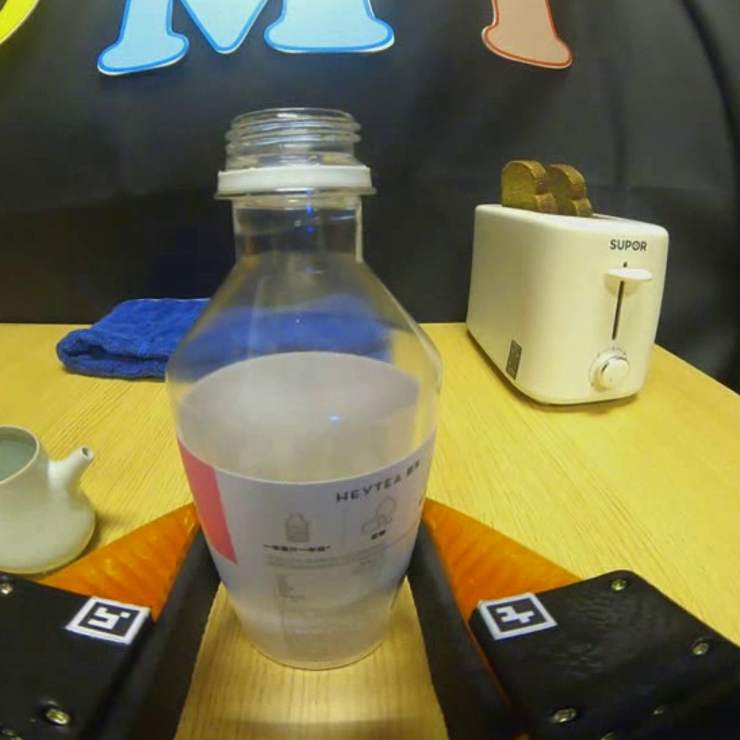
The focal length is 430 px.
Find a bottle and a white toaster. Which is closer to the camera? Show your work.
Bottle: at (302, 368), depth ≈ 7.5 cm
White toaster: at (567, 276), depth ≈ 24.4 cm
Comparison: 7.5 < 24.4
Closer to the camera: bottle
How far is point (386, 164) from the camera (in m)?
0.427
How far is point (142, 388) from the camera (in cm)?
32.9
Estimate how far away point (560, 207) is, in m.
0.294
